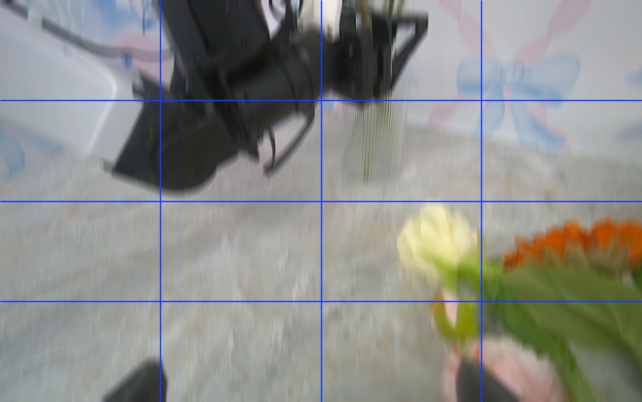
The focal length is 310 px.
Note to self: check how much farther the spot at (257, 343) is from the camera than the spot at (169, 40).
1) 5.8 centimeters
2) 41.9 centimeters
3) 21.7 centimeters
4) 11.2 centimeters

1)

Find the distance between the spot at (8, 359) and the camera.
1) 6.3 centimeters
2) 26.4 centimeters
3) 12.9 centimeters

2)

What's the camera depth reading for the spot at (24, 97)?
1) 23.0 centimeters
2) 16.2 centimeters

2)

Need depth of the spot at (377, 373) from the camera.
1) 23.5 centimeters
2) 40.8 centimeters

1)

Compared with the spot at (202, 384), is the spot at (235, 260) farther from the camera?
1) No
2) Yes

2)

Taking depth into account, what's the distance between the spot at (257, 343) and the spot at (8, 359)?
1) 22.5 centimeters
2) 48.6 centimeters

1)

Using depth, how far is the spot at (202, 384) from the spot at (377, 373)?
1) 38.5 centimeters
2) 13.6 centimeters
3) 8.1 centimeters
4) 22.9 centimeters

2)

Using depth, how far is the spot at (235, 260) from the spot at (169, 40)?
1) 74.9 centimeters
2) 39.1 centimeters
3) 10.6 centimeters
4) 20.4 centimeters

4)

